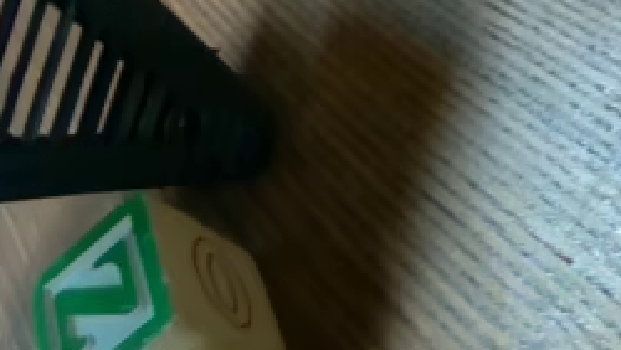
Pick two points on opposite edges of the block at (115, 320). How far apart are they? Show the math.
True span ≈ 3.9 cm
Opposite edges: (38, 345), (256, 275)
Span in pixels = sqrt((256 - 38)^2 + (345 - 275)^2) = 229 px
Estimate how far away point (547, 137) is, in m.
0.13
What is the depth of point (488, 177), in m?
0.13
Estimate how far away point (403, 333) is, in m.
0.13
